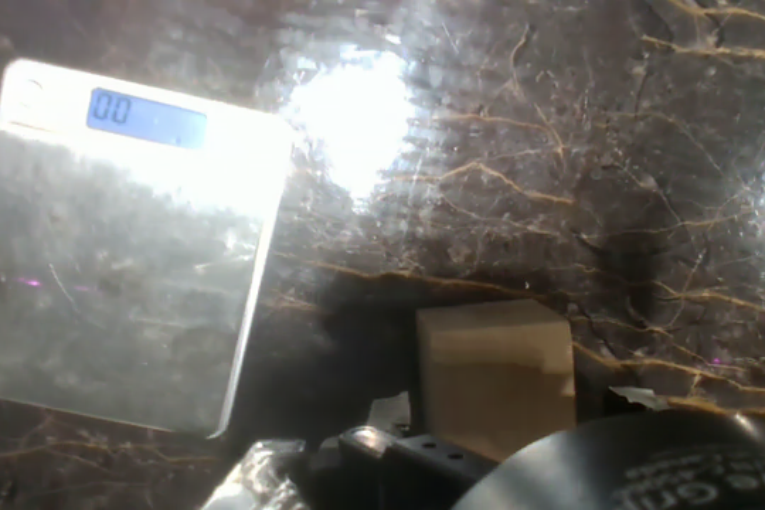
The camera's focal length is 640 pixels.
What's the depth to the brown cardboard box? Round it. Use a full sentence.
The depth at the brown cardboard box is 21 cm.
